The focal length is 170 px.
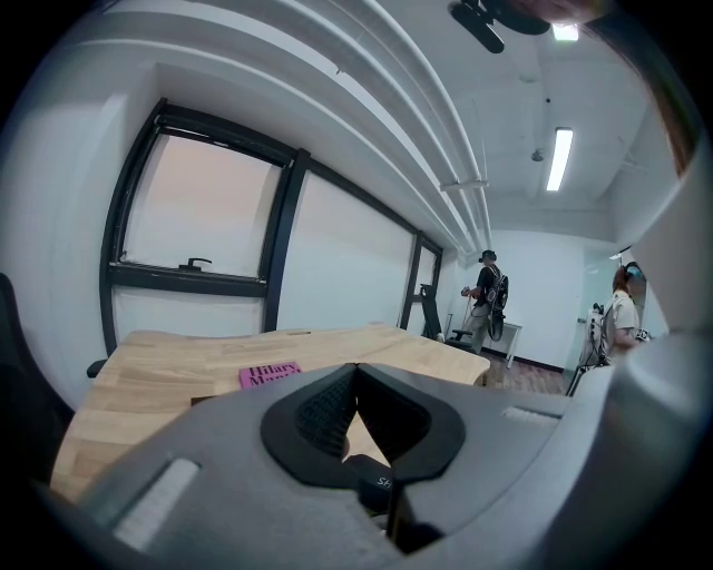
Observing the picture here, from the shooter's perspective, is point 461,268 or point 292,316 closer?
point 292,316

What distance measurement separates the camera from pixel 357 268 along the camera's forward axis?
4.866 ft

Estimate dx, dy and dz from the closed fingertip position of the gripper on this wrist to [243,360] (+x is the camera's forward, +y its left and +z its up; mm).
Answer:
(326, 361, -190)

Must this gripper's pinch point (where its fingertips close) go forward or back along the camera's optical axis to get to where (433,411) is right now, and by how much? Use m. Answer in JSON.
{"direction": "back", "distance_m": 0.058}

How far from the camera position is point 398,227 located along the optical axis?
1.855 m

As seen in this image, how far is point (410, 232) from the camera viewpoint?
201.2 cm

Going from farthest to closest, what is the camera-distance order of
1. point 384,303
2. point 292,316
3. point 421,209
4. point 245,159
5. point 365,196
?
point 384,303 > point 421,209 > point 365,196 > point 292,316 > point 245,159

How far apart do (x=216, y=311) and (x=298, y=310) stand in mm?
516

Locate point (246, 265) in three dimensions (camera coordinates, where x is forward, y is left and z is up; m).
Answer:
(0.880, 0.648, 0.097)

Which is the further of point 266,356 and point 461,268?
point 461,268

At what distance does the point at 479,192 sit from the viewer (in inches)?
48.94

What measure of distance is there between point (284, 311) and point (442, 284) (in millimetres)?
2559

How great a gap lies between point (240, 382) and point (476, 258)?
13.185ft

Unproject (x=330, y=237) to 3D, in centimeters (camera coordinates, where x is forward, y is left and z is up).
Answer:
(123.9, 20.5, 33.7)

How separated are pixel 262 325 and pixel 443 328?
2.733 meters

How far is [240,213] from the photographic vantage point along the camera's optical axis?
79.9 centimetres

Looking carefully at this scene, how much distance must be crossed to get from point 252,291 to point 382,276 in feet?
4.107

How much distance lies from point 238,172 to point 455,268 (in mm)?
3011

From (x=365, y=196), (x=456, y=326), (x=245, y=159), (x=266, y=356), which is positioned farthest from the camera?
(x=456, y=326)

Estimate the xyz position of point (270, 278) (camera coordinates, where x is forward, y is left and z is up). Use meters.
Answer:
(0.891, 0.495, 0.018)

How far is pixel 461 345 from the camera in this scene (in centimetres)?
151.9

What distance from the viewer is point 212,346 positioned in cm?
44.3

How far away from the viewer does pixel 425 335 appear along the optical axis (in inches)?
102.98

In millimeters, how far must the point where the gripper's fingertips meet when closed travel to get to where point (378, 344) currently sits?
735

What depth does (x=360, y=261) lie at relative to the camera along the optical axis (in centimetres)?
150.1

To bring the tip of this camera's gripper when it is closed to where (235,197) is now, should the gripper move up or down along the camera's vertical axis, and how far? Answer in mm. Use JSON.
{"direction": "up", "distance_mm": 525}

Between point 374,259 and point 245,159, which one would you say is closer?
point 245,159
